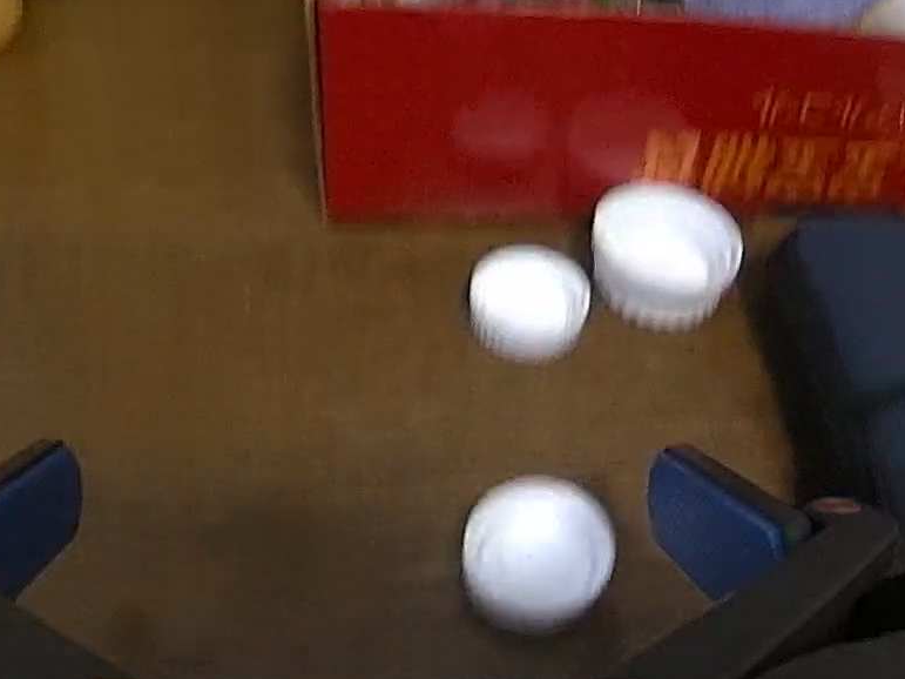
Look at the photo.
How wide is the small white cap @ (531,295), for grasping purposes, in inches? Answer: around 1.2 in
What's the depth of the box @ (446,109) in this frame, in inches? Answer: around 8.7 in
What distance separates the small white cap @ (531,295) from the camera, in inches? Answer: around 8.4 in
